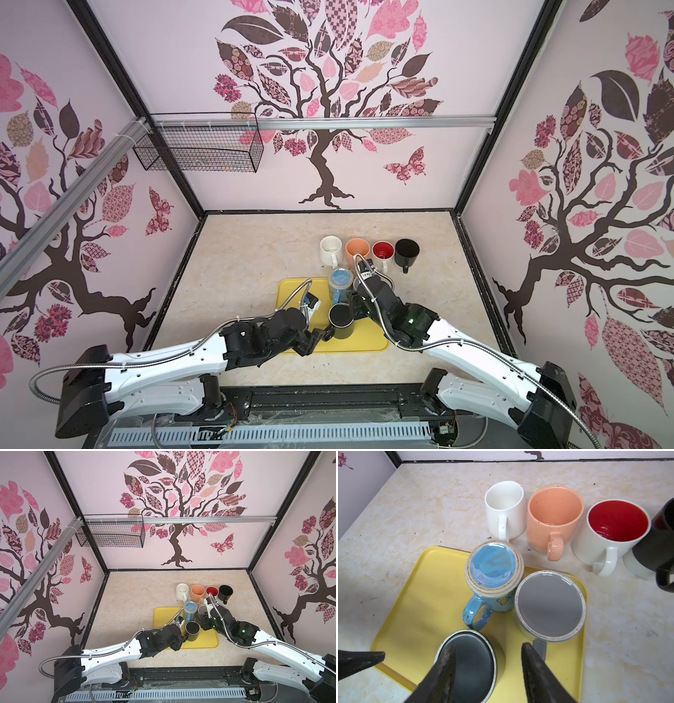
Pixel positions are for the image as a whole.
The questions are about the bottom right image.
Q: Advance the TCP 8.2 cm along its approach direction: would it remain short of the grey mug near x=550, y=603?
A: no
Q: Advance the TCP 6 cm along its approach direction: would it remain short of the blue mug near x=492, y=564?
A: yes
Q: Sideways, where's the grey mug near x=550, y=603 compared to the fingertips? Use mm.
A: right: 72
